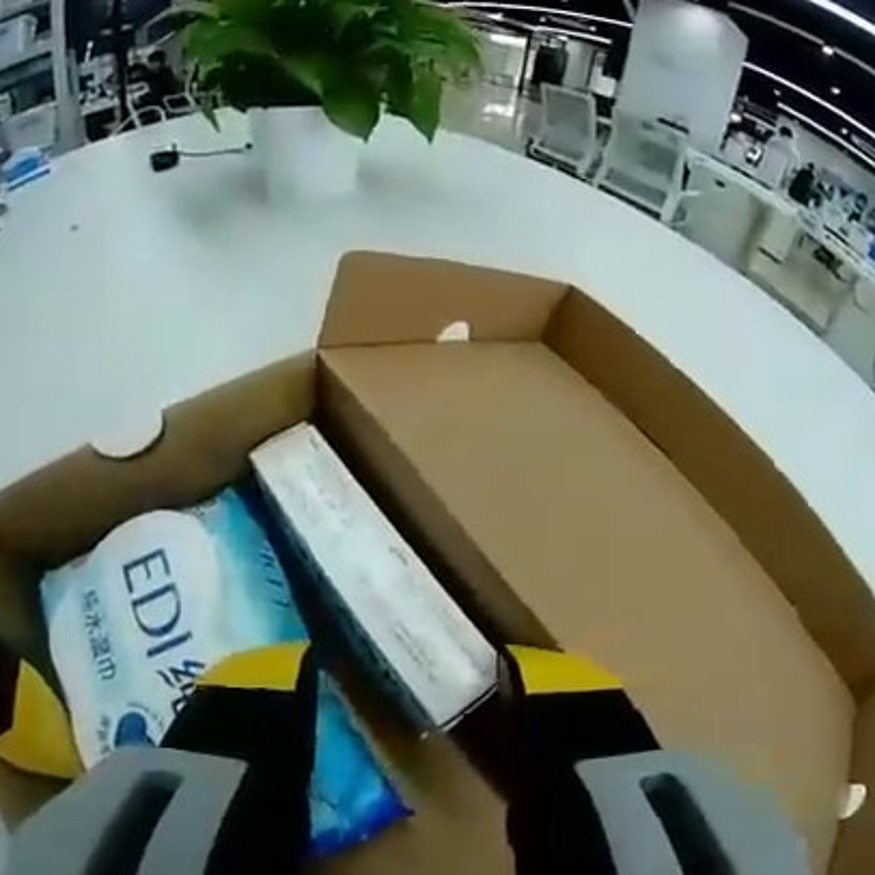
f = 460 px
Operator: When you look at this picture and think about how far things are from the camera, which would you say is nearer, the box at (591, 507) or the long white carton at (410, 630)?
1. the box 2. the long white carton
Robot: 2
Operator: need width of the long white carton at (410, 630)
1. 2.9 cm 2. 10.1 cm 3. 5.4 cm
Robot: 1
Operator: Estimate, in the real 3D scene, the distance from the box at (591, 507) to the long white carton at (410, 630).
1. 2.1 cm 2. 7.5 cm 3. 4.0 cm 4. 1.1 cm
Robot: 2
